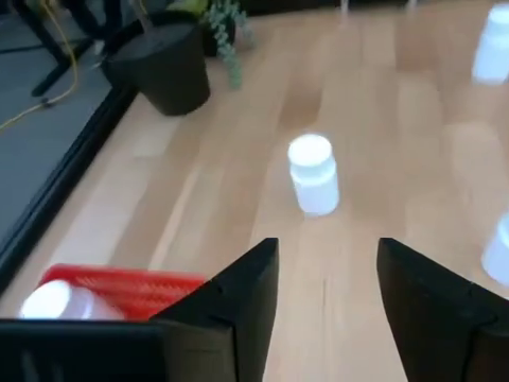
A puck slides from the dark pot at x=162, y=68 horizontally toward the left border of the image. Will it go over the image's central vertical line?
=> no
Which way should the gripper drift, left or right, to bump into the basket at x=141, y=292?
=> left
